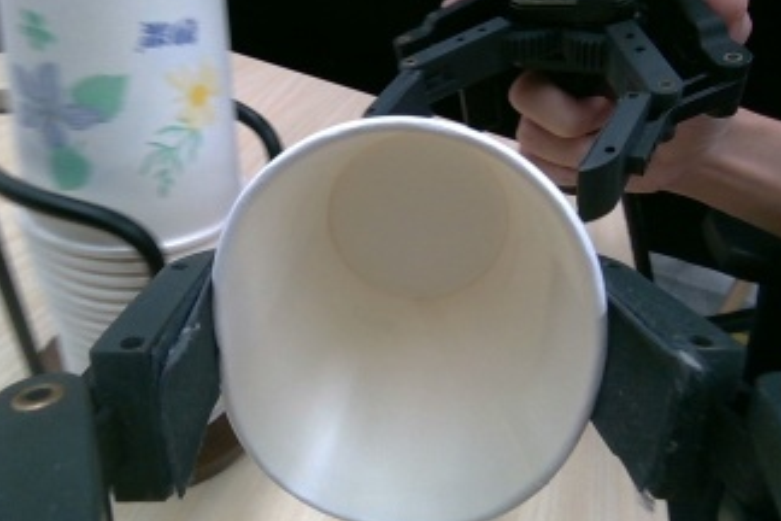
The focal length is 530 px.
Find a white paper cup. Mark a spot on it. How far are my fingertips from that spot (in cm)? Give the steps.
Where the fingertips would meet: at (384, 285), depth ~ 11.4 cm
White paper cup: at (112, 27), depth ~ 12.0 cm
Forward = object depth - fingertip depth = 12.0 - 11.4 = 0.6 cm
Right of the fingertips ~ -6.2 cm
Down from the fingertips ~ -5.9 cm
Distance = sqrt(forward**2 + right**2 + down**2) = sqrt(0.6**2 + (-6.2)**2 + (-5.9)**2) = 8.6 cm
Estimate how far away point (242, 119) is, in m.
0.19
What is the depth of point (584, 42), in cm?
20.3
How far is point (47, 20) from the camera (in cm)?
11.8
